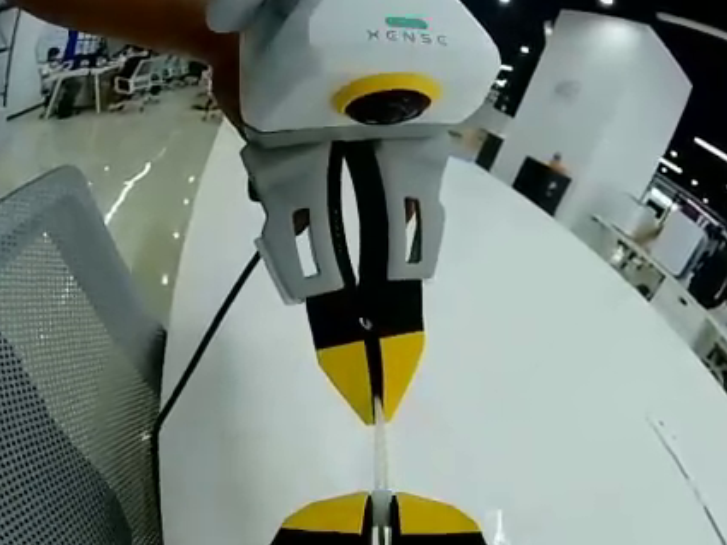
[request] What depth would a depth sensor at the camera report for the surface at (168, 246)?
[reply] The surface at (168, 246) sits 177.7 cm from the camera.
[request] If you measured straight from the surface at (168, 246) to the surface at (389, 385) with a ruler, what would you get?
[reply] The surface at (168, 246) and the surface at (389, 385) sit about 195.9 cm from each other.
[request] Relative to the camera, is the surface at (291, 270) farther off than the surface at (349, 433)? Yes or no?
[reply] no
